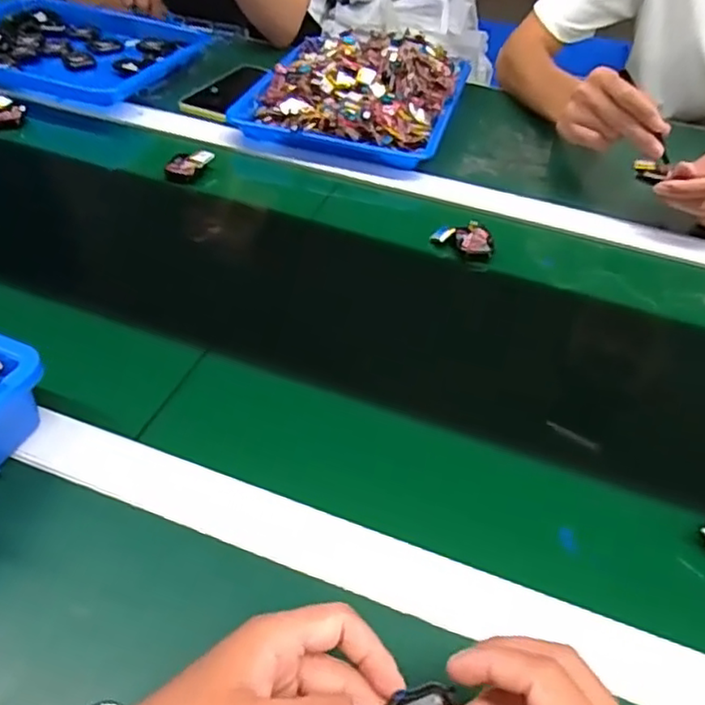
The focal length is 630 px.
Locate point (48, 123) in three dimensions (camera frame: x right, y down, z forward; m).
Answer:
(-0.357, -0.269, 0.740)

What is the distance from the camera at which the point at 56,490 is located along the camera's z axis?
39.6 cm

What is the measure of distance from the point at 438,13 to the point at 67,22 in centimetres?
79.7

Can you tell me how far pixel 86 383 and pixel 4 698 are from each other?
89.6 cm

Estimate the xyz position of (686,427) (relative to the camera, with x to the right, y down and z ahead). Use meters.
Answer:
(0.524, 0.118, 0.988)

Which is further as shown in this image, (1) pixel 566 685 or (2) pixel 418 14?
(2) pixel 418 14

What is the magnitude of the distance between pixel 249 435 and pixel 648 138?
486mm

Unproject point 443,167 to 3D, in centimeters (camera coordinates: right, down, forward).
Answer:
(10.2, -20.7, 70.5)

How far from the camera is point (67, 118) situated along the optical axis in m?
0.76

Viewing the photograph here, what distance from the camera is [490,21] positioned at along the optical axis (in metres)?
1.65

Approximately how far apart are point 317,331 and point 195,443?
2.914ft

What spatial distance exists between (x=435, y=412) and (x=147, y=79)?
2.094 ft

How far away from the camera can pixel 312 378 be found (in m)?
1.38

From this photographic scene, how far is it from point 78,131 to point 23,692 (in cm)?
63.8

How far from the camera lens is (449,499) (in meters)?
0.50

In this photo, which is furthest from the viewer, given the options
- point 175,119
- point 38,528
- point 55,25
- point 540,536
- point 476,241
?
point 55,25

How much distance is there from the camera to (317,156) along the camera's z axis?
713mm

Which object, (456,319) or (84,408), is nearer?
(456,319)

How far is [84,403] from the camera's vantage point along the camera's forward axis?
1.15 meters

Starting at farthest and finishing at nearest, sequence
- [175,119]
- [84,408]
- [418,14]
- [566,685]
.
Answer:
[418,14]
[84,408]
[175,119]
[566,685]

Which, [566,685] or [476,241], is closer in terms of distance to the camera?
[566,685]

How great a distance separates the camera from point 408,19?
1374mm

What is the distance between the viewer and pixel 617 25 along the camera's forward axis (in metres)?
0.89
